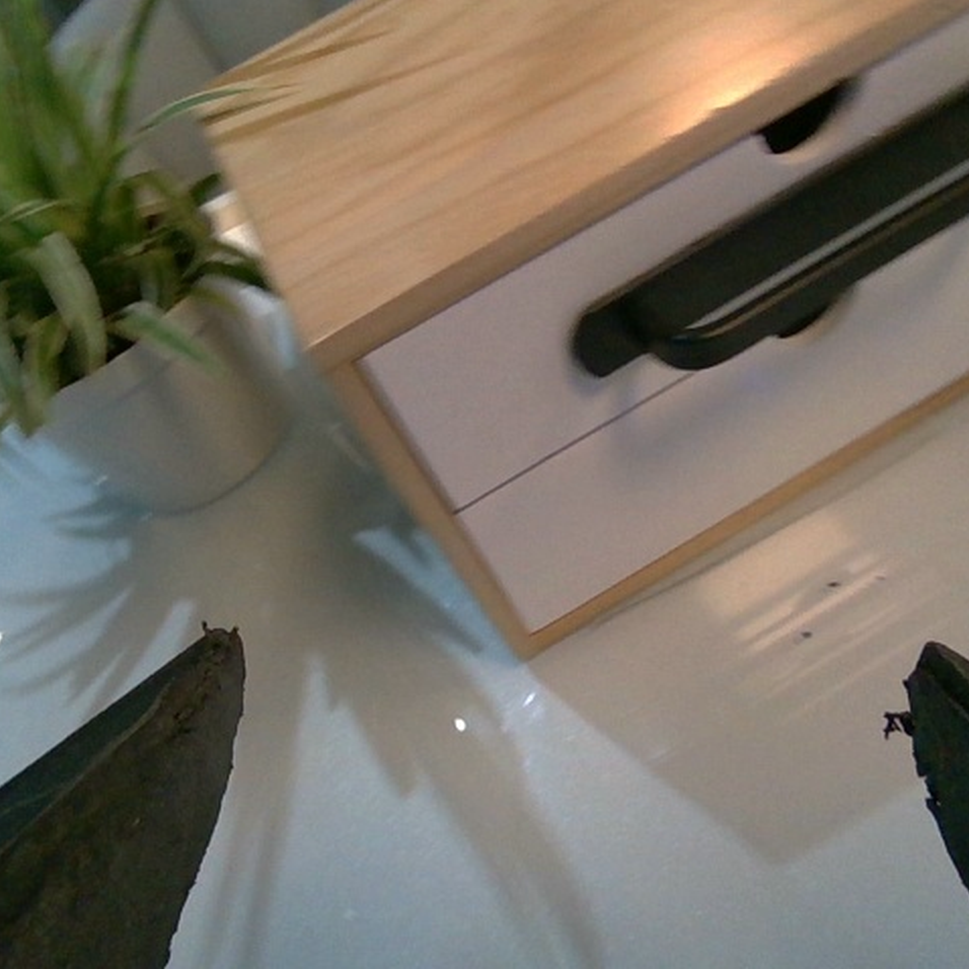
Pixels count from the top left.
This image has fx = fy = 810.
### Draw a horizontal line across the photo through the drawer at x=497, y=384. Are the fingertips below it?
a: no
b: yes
b

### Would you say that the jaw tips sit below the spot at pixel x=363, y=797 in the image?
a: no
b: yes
a

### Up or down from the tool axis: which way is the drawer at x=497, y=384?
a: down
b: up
a

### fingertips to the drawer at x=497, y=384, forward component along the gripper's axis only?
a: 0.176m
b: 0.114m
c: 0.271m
a

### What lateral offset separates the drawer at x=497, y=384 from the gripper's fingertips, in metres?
0.008m to the left.

